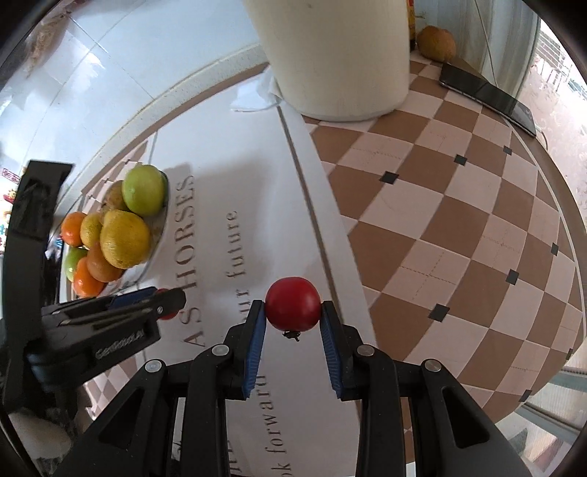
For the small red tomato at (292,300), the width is 2.8 cm.
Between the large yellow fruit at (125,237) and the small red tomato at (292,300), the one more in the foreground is the small red tomato.
